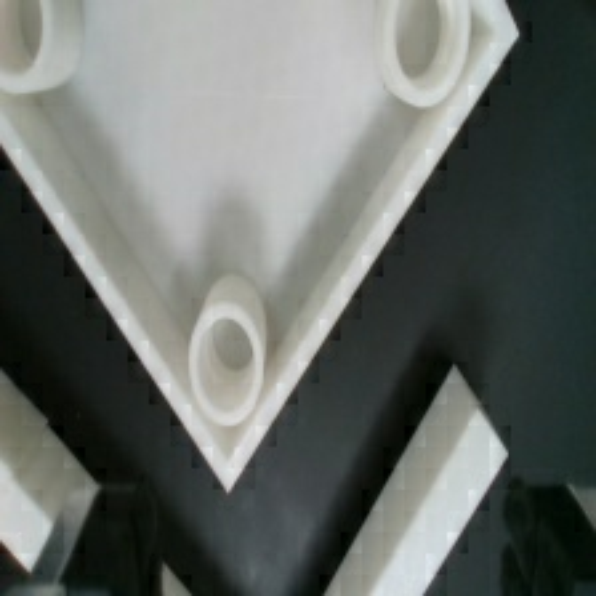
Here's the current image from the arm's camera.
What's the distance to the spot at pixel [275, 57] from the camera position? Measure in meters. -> 0.188 m.
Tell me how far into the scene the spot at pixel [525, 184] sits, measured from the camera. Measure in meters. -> 0.202 m.
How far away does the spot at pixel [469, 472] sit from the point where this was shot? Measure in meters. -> 0.194 m.
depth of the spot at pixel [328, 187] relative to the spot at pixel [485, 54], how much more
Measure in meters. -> 0.030 m.
